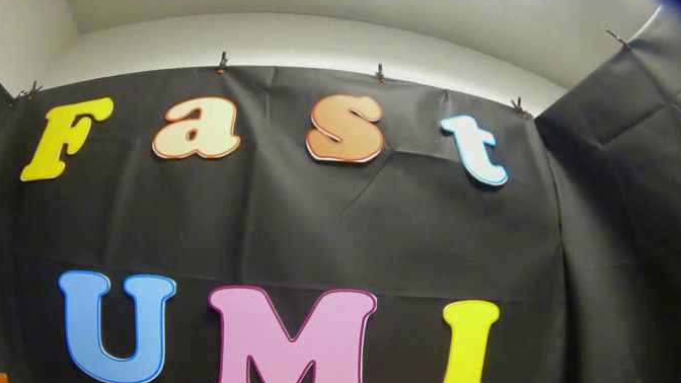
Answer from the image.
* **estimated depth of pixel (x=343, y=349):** 60.0 centimetres
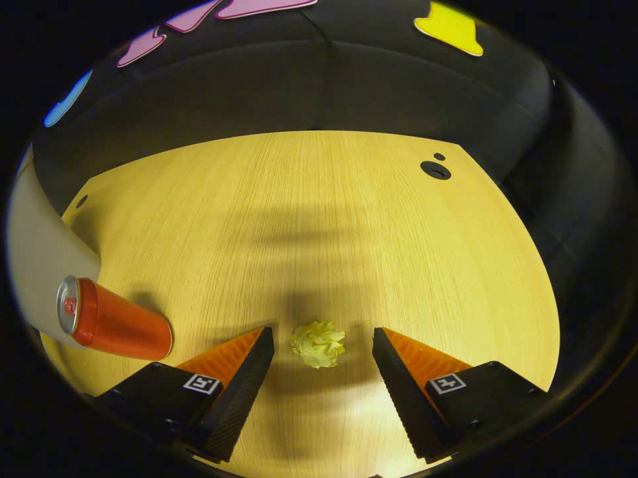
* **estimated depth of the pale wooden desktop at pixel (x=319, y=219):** 24.5 centimetres
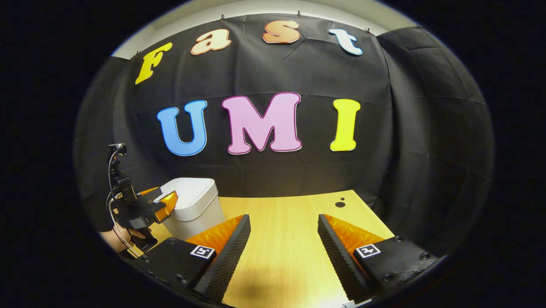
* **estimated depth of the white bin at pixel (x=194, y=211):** 31.0 centimetres
